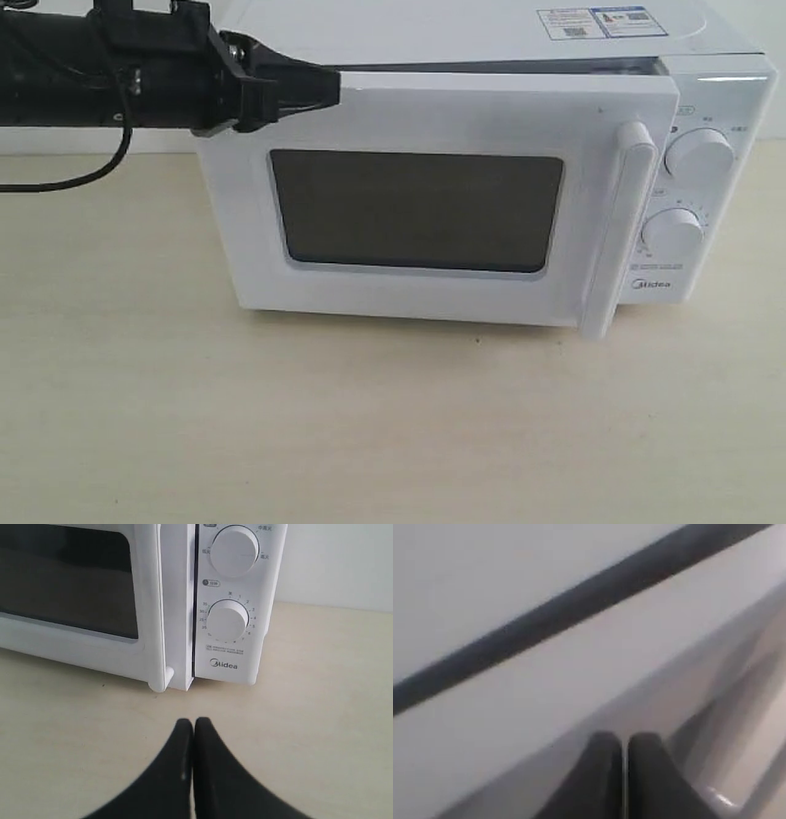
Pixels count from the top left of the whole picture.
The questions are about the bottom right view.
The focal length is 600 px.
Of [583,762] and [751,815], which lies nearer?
[583,762]

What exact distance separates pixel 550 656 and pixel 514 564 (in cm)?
4.4

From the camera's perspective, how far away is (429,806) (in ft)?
0.40

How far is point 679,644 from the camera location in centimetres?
17.5

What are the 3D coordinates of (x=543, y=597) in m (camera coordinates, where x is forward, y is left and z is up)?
(0.181, 0.014, 0.022)

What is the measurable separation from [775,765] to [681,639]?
0.19m

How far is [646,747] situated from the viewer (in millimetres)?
105

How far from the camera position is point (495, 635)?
0.17 m

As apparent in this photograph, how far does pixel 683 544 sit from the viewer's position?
23.3 centimetres

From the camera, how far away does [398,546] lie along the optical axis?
0.19 meters

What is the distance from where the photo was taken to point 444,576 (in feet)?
0.59

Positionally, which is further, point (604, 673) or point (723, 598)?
point (723, 598)

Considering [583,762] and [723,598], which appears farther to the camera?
[723,598]

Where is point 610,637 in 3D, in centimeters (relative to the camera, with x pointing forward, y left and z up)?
(17.1, -0.6, 0.9)

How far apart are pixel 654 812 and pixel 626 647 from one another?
3.50 inches

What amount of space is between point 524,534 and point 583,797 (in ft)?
0.44

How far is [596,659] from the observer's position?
0.16 meters
